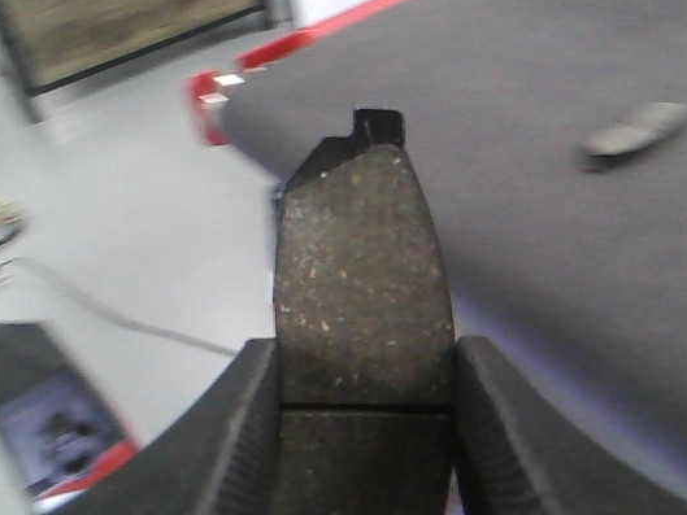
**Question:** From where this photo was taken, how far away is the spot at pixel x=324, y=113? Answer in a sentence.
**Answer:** The spot at pixel x=324, y=113 sits about 67.2 cm away.

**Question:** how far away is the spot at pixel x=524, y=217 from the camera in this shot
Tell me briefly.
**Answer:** Depth: 49.5 cm.

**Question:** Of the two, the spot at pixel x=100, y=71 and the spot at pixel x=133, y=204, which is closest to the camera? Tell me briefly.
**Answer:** Going with the spot at pixel x=133, y=204.

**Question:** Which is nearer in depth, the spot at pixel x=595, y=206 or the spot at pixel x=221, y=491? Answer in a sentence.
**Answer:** The spot at pixel x=221, y=491 is in front.

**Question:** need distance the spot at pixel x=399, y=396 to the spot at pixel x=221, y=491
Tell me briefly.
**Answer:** Roughly 5.0 cm.

